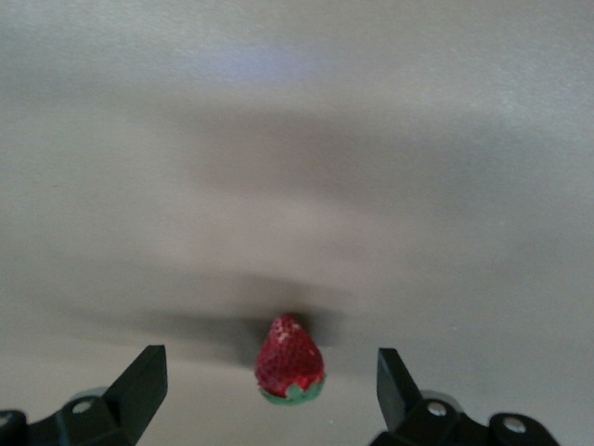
How much jaw opening does the strawberry at pixel x=290, y=362 require (cm)? Roughly is fine.

3 centimetres

